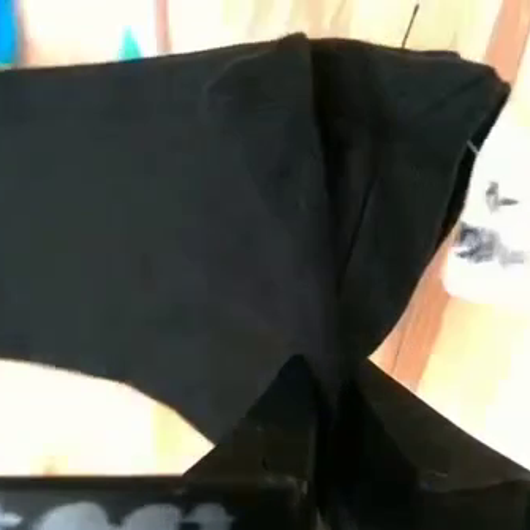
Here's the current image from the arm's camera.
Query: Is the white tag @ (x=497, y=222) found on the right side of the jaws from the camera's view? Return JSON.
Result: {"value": true}
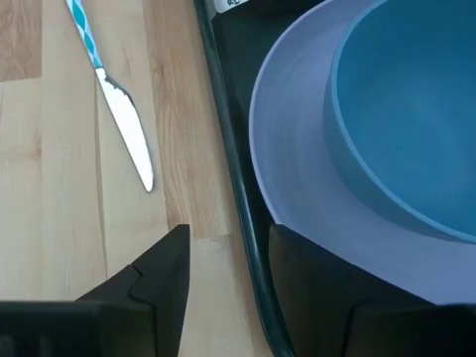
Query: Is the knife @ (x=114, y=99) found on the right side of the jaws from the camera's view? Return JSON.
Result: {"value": false}
